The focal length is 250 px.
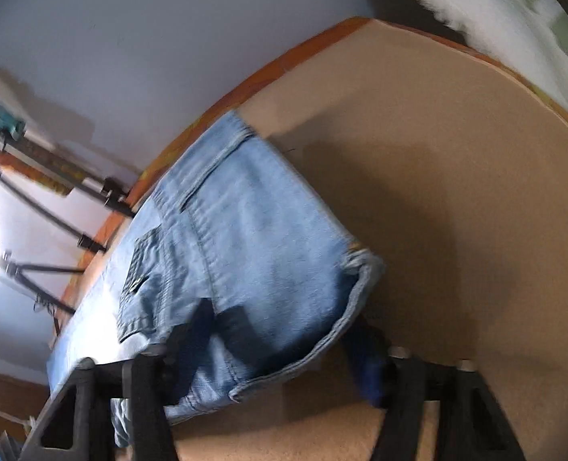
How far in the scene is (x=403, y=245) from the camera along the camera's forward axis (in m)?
0.12

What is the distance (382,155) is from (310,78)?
14.4cm

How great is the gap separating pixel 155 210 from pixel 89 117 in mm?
281

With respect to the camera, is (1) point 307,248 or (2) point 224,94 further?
(2) point 224,94

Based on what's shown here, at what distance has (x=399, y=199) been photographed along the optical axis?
0.431ft

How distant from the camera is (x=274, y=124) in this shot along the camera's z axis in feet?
0.74

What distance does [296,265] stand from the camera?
109 millimetres

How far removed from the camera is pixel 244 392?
8.9 centimetres

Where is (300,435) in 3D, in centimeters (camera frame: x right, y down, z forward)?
(1.0, 10.8, 10.0)

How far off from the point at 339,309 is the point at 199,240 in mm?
101

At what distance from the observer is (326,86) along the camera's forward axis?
211 mm

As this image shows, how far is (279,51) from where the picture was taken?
1.090 ft

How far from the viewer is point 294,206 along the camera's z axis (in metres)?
0.12

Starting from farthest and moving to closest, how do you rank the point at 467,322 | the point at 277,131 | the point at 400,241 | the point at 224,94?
the point at 224,94, the point at 277,131, the point at 400,241, the point at 467,322

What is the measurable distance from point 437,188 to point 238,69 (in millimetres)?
355

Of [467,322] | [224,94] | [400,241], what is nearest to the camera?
[467,322]

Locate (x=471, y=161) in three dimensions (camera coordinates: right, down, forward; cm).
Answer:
(11.0, -4.1, 11.3)

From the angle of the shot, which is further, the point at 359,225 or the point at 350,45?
the point at 350,45

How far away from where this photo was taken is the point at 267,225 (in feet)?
0.42

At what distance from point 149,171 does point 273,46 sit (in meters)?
0.29

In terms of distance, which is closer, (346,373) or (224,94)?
(346,373)

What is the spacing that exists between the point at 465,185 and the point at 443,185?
0.044 feet

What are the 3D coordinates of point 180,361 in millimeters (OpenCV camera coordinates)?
(-36, 46, 74)
